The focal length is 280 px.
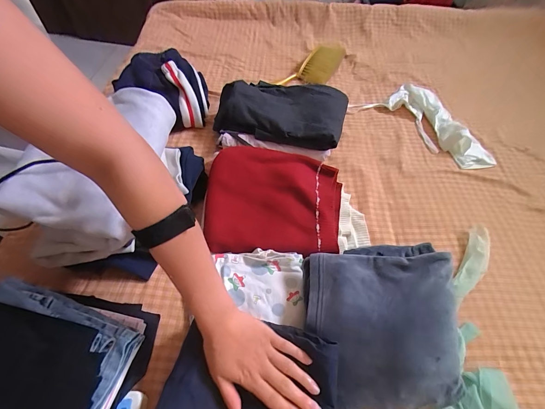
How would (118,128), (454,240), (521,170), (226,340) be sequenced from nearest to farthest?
(118,128) → (226,340) → (454,240) → (521,170)

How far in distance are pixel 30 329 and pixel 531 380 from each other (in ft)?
2.230

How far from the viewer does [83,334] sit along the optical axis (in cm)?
34.0

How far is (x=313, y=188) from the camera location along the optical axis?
0.539 metres

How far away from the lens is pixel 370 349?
1.178 ft

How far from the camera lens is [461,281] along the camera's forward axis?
49.5cm

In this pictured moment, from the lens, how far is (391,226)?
581 millimetres

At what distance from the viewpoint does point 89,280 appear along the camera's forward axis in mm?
498

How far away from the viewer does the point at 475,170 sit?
0.678 metres

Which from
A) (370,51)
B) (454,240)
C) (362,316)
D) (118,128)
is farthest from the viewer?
(370,51)

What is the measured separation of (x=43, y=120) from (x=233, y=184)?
0.336 metres

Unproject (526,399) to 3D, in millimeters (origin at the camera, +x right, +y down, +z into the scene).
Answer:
(361, 278, 402)

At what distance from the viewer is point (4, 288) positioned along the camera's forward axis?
0.378 metres

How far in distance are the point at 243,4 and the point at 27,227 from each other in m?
0.956

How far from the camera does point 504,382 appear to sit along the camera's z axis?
1.323ft

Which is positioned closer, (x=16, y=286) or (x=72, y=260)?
(x=16, y=286)

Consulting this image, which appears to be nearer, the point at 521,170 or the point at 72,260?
the point at 72,260

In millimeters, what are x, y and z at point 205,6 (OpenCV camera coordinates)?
(-241, -709, 1017)

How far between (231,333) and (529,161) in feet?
2.678

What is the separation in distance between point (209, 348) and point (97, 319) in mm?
164

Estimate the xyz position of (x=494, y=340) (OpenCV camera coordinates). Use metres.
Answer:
(0.351, 0.215, 0.447)

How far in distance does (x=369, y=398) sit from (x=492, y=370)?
0.206 meters
